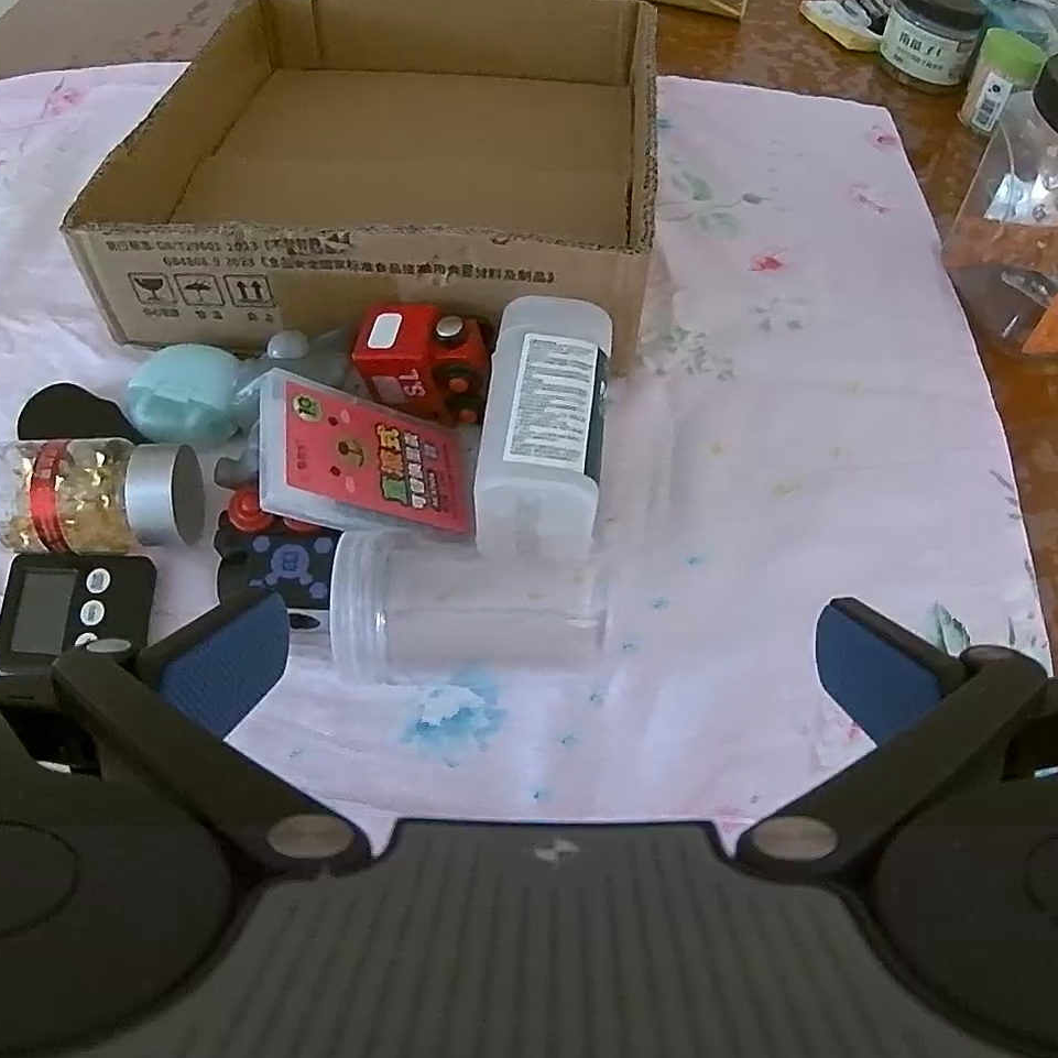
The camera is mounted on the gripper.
Question: How big is the white container at (536, 491) along its longest side? Give it in cm.
Answer: 9.6 cm

Question: Check whether the width of the white container at (536, 491) is under 6 cm. Return a boolean.
Answer: true

